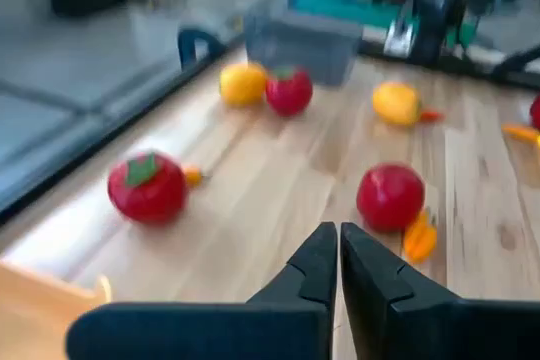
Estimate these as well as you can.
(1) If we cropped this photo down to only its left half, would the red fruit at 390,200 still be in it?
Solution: no
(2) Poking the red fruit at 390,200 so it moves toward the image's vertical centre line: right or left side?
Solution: right
